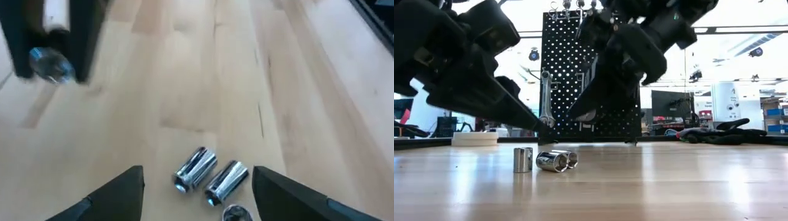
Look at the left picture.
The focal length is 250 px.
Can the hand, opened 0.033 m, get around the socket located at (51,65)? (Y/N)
Y.
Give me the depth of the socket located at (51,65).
106 mm.
